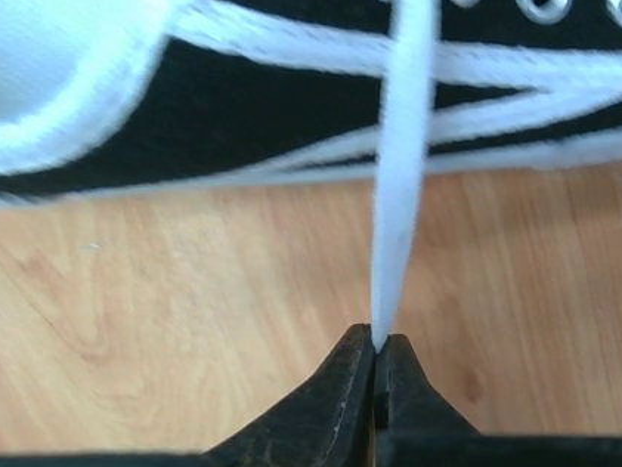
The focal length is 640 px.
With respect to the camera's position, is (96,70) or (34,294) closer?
(96,70)

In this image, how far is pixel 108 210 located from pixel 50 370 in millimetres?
49

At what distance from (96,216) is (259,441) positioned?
4.12 inches

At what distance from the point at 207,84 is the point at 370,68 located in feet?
0.077

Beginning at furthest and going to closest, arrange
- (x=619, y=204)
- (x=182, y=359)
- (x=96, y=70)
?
(x=182, y=359), (x=619, y=204), (x=96, y=70)

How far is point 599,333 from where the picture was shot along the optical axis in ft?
0.522

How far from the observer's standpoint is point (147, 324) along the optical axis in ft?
0.579

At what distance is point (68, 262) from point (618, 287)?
14.4cm

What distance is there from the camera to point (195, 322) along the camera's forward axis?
0.175 metres

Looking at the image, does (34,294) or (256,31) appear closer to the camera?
(256,31)

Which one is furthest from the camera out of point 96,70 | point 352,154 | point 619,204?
point 619,204

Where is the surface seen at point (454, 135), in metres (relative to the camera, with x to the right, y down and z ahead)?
(0.025, -0.017, 0.110)

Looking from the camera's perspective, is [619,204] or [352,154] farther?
[619,204]

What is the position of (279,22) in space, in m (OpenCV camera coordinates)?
(-0.004, -0.029, 0.091)

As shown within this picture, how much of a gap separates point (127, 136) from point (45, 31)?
0.121 ft

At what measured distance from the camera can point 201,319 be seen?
17.4 cm

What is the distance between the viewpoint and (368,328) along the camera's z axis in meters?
0.150

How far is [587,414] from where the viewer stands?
0.165m

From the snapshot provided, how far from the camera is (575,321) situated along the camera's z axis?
159 mm

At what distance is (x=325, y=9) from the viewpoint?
92mm

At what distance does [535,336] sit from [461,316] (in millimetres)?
21

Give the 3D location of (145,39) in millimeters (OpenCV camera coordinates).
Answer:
(-21, -25, 88)

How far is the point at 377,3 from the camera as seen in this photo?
0.305 feet
